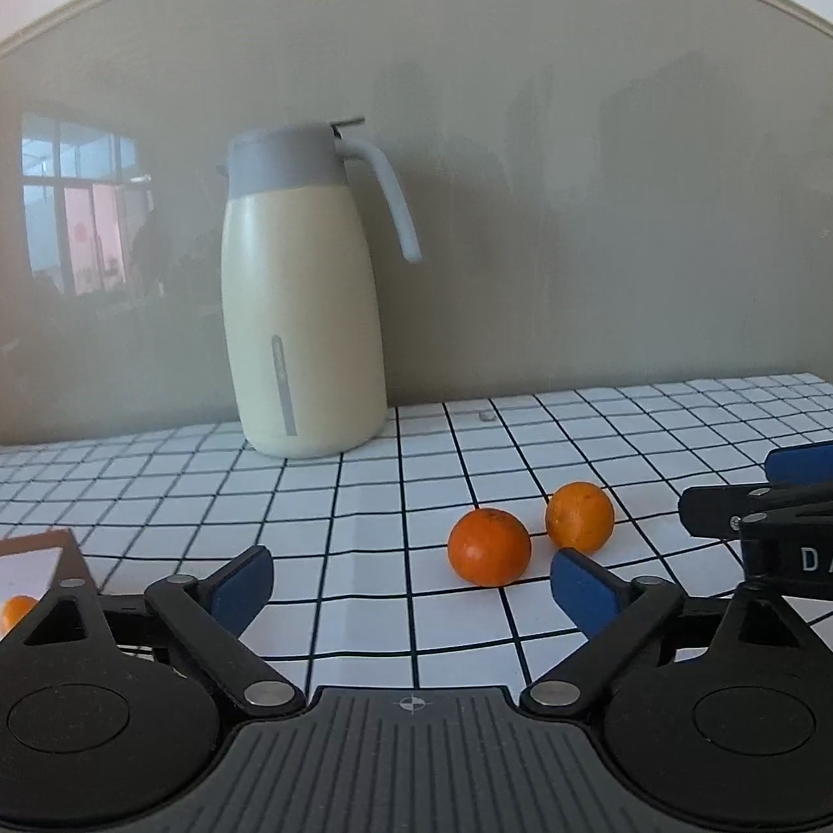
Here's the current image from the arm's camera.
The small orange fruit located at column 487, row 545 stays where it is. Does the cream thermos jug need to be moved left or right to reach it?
Right.

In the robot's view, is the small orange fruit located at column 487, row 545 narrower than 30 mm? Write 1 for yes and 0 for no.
0

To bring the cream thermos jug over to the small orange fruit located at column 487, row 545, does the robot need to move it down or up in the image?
Down.

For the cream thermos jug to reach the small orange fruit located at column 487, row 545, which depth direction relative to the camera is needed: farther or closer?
Closer.

